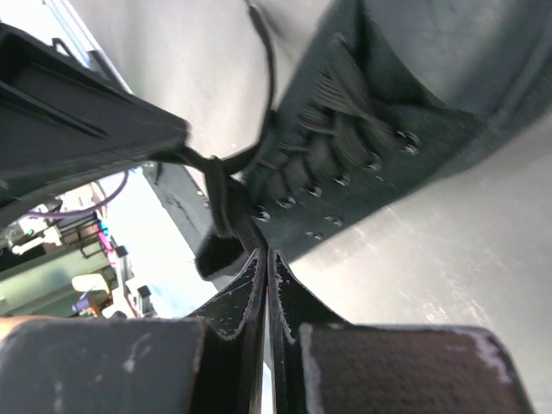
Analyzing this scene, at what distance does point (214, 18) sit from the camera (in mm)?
243

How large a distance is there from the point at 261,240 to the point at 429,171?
0.076 m

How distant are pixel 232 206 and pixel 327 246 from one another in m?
0.107

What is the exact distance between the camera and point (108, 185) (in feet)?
2.391

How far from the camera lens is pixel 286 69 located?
0.685 ft

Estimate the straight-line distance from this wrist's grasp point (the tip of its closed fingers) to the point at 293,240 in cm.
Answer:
4.0

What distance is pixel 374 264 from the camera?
216 millimetres

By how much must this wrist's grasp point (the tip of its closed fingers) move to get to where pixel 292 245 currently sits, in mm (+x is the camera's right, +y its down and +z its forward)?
(13, 0, 43)

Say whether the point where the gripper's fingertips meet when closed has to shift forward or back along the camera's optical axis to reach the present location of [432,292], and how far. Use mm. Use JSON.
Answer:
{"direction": "forward", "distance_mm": 41}

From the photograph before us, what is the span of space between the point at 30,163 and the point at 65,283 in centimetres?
523.2

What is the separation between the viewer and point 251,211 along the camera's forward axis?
6.54 inches

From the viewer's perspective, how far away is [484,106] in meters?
0.099

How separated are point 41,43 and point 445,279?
222 millimetres

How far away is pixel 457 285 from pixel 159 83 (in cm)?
33.0

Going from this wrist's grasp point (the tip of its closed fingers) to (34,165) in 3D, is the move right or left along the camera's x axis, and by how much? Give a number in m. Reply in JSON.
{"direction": "left", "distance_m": 0.093}

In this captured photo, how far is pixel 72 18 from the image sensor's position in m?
0.485

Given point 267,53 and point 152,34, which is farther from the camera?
point 152,34

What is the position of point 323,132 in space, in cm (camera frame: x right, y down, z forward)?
(1.9, -3.1, 13.6)

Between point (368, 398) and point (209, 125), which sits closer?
point (368, 398)

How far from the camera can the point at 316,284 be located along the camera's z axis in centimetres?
27.5

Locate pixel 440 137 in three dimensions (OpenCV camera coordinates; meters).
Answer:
(0.054, -0.024, 0.110)

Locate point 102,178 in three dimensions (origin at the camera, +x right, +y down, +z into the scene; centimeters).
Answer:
(-8.3, -1.5, 16.1)

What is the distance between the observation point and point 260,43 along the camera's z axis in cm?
21.8

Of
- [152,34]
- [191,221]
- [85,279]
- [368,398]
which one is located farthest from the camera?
[85,279]

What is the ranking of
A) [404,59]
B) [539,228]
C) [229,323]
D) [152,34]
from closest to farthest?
[229,323] < [404,59] < [539,228] < [152,34]

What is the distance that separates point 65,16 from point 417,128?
0.597 meters
